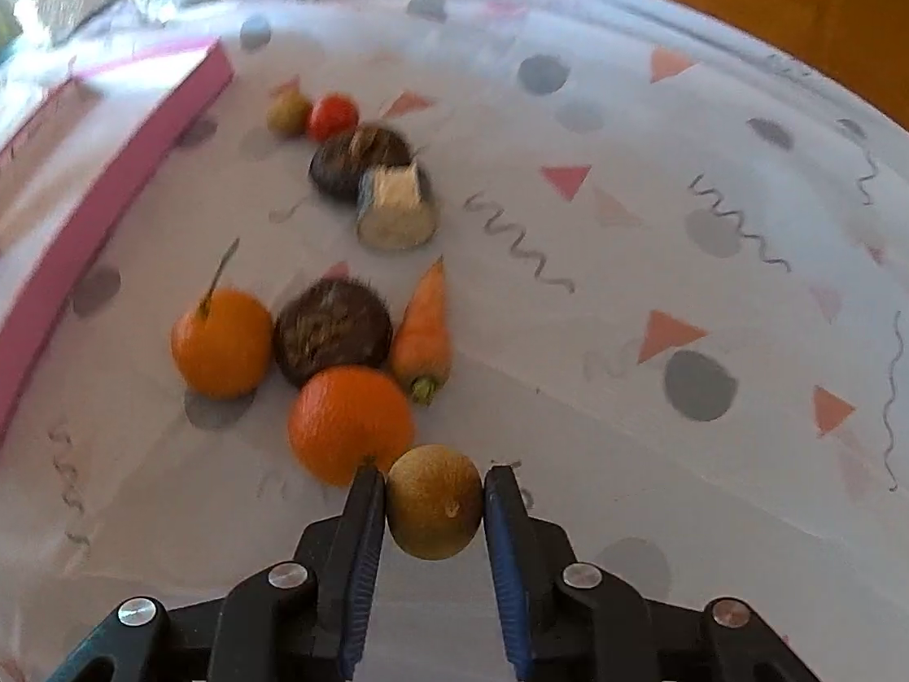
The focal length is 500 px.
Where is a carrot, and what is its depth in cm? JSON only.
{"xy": [423, 330], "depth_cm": 17.6}
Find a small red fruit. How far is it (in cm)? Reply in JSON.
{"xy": [333, 116], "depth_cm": 23.4}
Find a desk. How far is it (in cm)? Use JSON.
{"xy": [688, 233], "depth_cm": 21.1}
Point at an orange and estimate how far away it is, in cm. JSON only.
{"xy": [351, 423], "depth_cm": 14.4}
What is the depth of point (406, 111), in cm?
26.4
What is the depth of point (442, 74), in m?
0.28
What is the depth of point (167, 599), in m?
0.14
